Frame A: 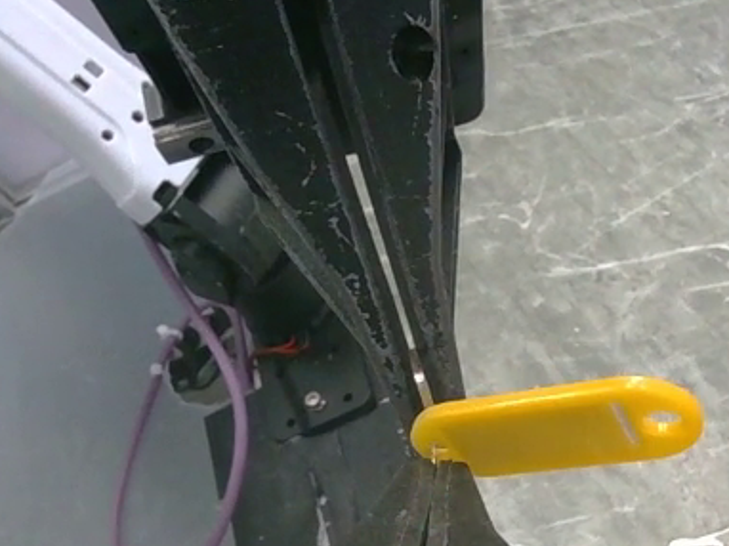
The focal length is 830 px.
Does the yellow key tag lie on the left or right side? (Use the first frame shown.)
Right

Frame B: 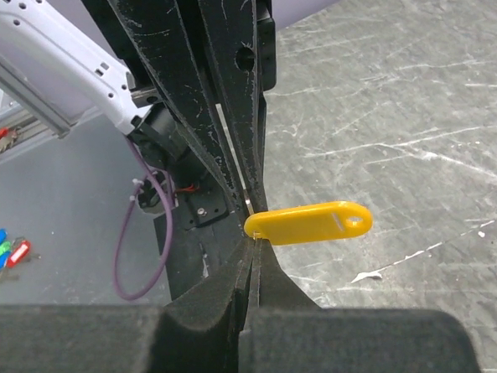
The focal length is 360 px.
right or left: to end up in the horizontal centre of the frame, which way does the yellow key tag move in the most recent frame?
Left

